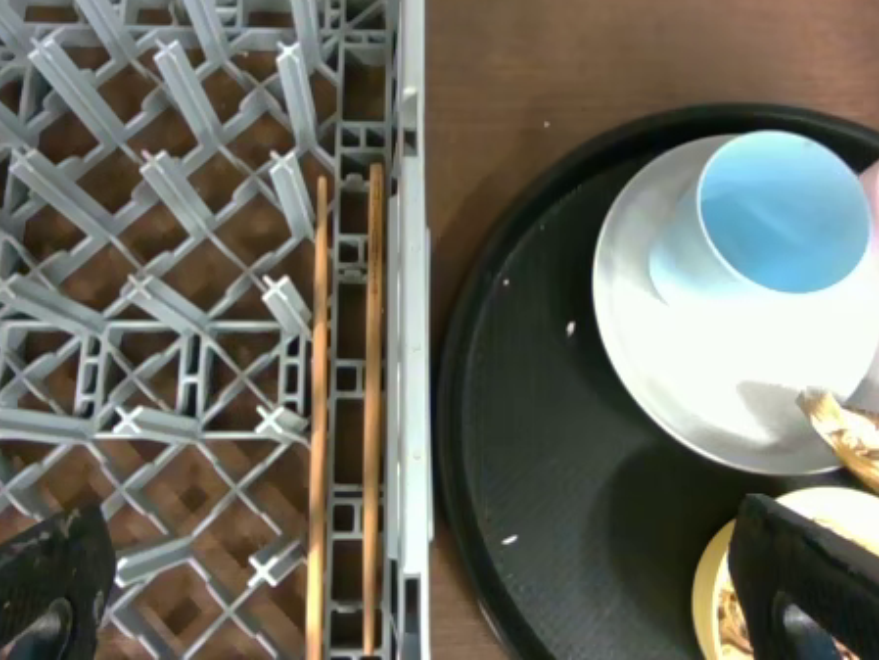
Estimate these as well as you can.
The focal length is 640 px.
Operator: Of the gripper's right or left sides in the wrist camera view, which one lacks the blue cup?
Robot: Left
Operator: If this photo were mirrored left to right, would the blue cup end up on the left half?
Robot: Yes
